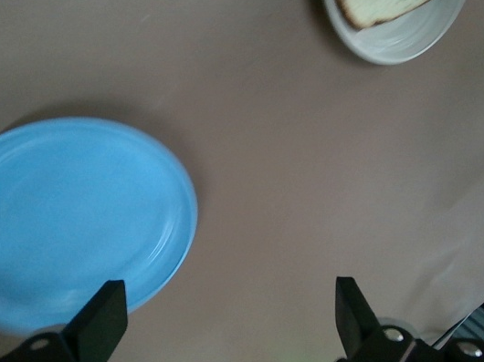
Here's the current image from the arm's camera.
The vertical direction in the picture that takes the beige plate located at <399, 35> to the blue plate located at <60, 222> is down.
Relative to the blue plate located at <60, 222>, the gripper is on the right.
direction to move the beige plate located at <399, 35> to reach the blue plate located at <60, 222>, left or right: left
